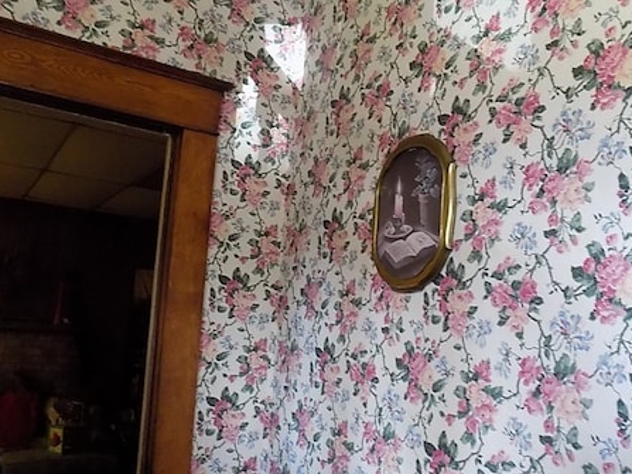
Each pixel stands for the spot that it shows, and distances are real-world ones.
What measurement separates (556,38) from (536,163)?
0.23m

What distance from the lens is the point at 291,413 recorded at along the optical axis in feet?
5.73

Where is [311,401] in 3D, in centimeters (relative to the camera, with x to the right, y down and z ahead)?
(-1, 46, 167)

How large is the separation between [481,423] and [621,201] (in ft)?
1.63

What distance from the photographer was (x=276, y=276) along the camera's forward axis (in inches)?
74.4

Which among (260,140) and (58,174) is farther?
(58,174)

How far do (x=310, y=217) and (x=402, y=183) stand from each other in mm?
446

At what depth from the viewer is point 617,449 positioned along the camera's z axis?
0.89 meters

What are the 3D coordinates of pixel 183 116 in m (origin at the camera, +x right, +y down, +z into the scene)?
(-0.38, -0.35, 1.78)

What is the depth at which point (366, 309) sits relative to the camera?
1508 mm

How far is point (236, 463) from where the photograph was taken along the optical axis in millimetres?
1751

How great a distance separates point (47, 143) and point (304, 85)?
7.18ft

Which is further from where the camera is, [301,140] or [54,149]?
[54,149]

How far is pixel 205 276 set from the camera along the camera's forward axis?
5.78ft

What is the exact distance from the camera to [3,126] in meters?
3.32

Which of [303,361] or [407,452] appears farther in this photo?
[303,361]

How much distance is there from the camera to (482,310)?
3.83ft

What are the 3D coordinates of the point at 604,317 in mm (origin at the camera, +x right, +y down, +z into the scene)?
(467, 131, 935)

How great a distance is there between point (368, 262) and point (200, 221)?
1.75 ft

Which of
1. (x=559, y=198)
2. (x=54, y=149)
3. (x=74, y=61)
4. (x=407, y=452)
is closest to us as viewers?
(x=559, y=198)

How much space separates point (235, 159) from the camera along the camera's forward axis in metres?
1.86

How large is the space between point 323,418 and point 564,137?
97 centimetres

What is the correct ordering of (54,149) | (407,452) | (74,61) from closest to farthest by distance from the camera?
(407,452) → (74,61) → (54,149)
